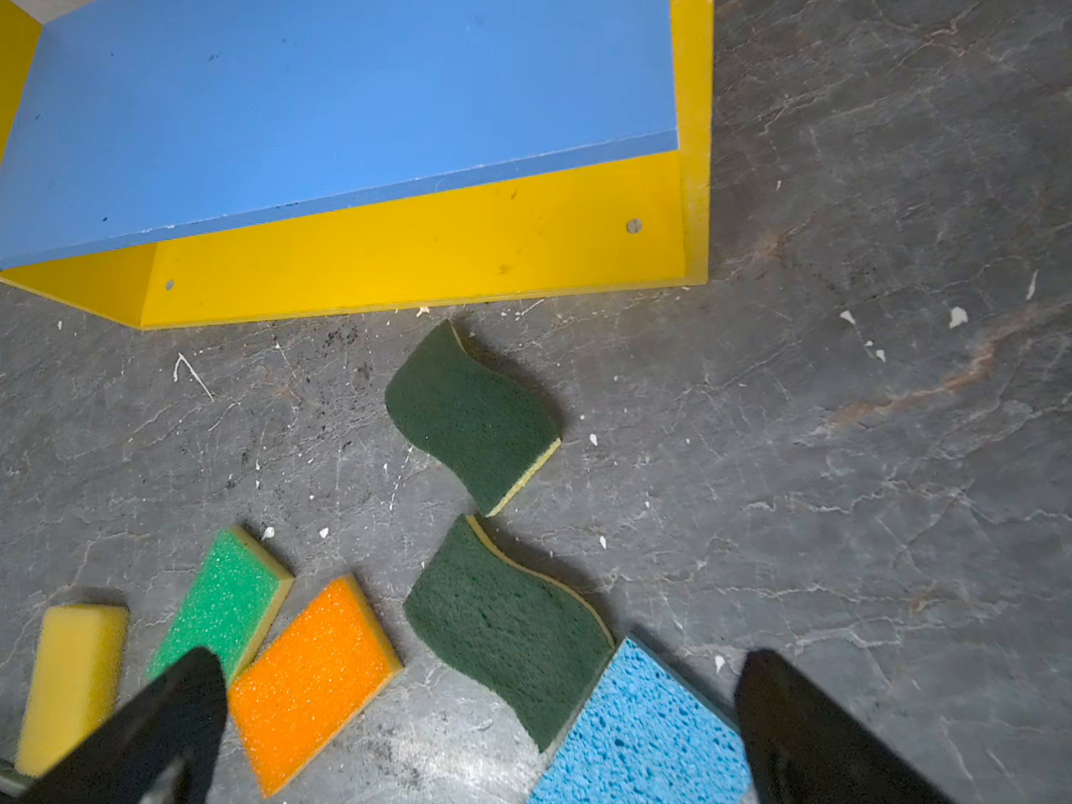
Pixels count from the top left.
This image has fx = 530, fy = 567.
- Which side of the yellow sponge @ <74, 686>, left or right as the camera sees it, would you poke so that it slides farther from the orange sponge @ <327, 666>?
= right
- To carry the green sponge @ <465, 411> over to the yellow sponge @ <74, 686>, should the arm head toward the left side of the frame?
= yes
- Would moving the green sponge @ <465, 411> leftward in the camera view bring it horizontally closer to the light blue sponge @ <645, 778>?
= no
- To get the orange sponge @ <327, 666> out of the picture by the shortest sideways route, do I slide it left or right?
= left
